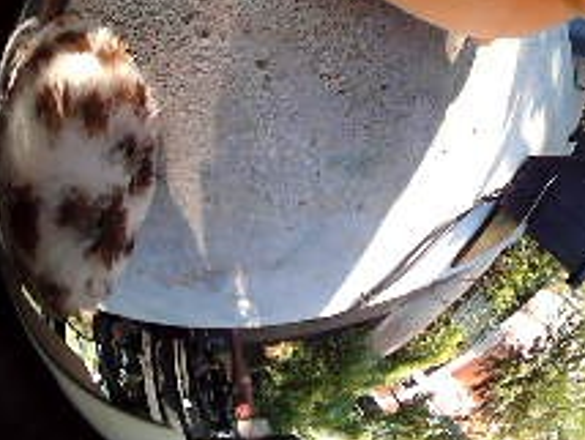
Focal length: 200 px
- Please report the distance between the lens and the point at 258,293.
- 0.199 meters
- Any idea how far the point at 498,310 is from the point at 405,304?
- 2.922 meters
- Say the depth of the point at 299,47.
- 0.071 meters
- Depth reading at the point at 386,233?
- 0.181 meters
